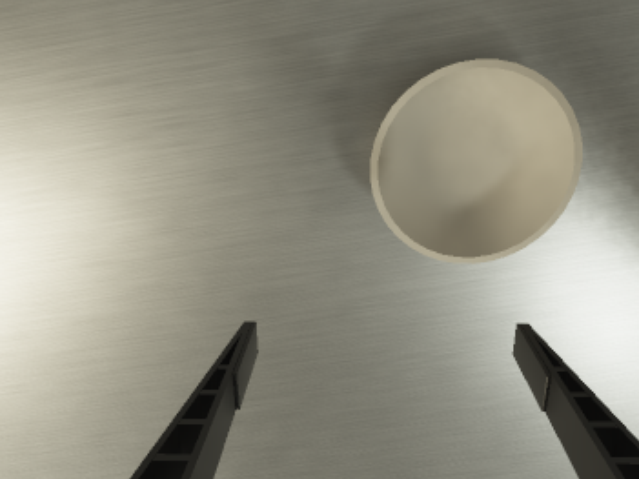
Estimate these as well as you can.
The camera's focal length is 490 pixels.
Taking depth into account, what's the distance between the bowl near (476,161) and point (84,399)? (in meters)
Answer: Around 0.237 m
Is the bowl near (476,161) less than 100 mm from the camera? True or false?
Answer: False
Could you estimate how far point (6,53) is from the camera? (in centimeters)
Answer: Around 20.2 cm
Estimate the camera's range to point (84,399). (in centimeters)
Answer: Around 27.6 cm
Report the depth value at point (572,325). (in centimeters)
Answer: Around 24.1 cm
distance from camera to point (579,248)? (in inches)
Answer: Around 8.8 in
